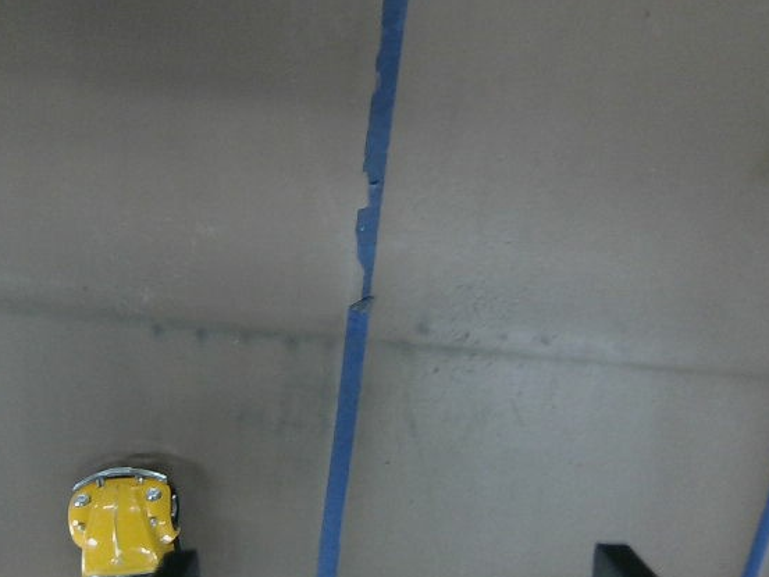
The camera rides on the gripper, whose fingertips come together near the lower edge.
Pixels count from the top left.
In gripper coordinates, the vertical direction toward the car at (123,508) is down.
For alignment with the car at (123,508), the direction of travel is left.
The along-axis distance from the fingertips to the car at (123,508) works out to 132 mm.
